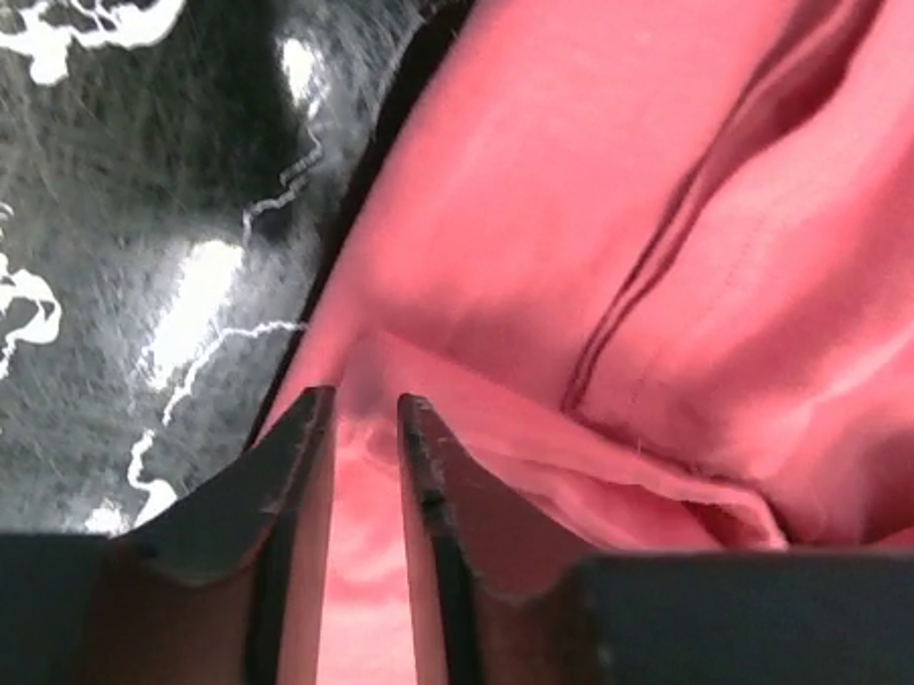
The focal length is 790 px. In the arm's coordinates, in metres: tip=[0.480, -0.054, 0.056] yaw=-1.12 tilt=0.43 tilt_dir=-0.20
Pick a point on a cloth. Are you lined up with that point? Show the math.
Cloth: pixel (686, 242)
Spot straight below the gripper: (324, 309)
Offset right in the image: about 0.087 m
Offset up in the image: about 0.011 m
Image right, in the arm's axes = (cos(yaw), sin(yaw)) = (cos(-1.12), sin(-1.12)) = (0.436, -0.900)
Image up, in the arm's axes = (-sin(yaw), cos(yaw)) = (0.900, 0.436)
Move = offset right * image right + offset up * image up = 0.087 * (0.436, -0.900) + 0.011 * (0.900, 0.436) = (0.048, -0.074) m
New position = tip + move = (0.480, -0.054) + (0.048, -0.074) = (0.528, -0.128) m
Length of the move = sqrt(0.048^2 + (-0.074)^2) = 0.088 m
Lined up (within 0.02 m)? 0.088 >= 0.02, so no
